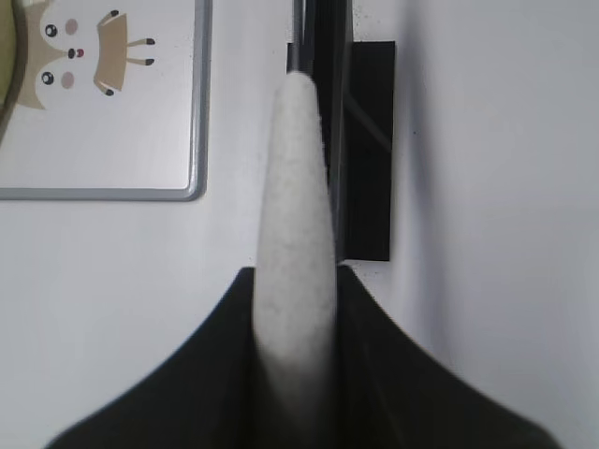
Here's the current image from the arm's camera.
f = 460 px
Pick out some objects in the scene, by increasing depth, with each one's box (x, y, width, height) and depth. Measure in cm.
1. black rectangular object: [343, 42, 52, 219]; 32.9 cm
2. white cutting board: [0, 0, 197, 199]; 34.7 cm
3. yellow round object: [0, 0, 17, 111]; 34.9 cm

